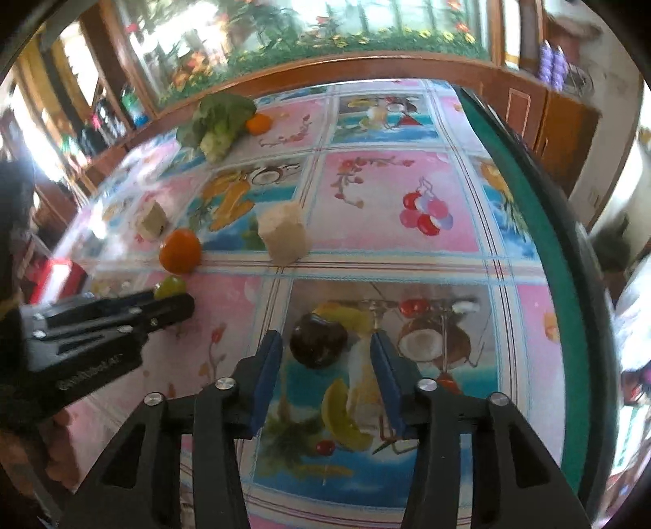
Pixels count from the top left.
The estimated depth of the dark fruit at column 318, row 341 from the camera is 11.3 cm.
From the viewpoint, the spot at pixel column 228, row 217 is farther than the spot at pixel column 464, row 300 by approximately 8.1 cm.
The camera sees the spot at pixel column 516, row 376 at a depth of 9.6 cm.
